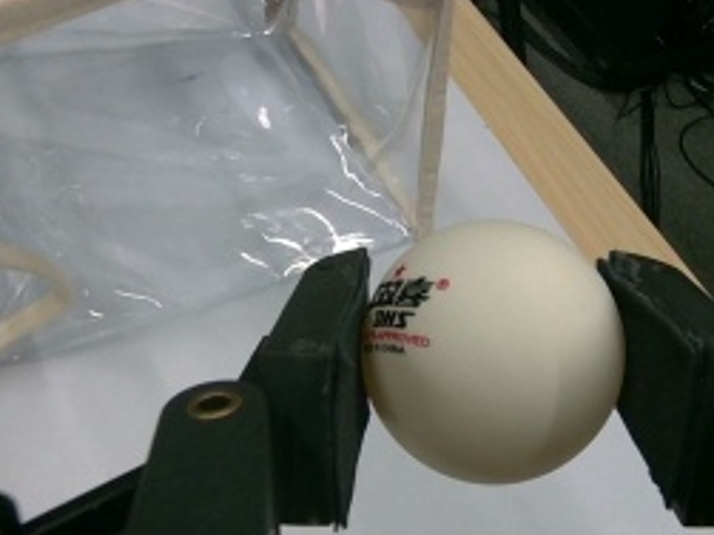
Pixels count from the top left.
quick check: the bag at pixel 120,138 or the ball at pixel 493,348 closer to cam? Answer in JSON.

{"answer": "ball"}

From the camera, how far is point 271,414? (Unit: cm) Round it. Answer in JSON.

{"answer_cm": 7}

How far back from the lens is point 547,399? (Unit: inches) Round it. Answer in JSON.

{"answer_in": 3}

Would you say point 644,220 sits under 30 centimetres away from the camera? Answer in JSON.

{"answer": false}

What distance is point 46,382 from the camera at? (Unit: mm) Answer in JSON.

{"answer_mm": 297}

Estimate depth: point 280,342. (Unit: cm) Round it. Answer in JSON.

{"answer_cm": 8}

